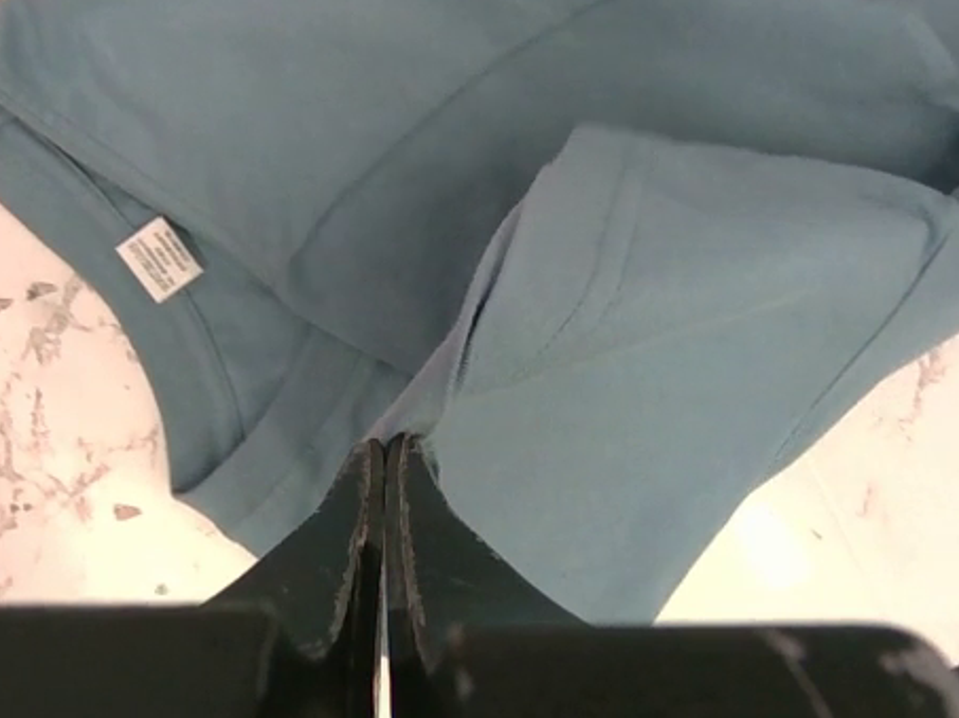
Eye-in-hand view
Which direction on screen, down or up, brings the white label to the blue-grey cloth at pixel <706, 128>?
up
Can you confirm whether the white label is narrower than 5 centimetres?
yes
To reach the blue-grey cloth at pixel <706, 128>, does the white label need to go left or right, judging by the image?
right
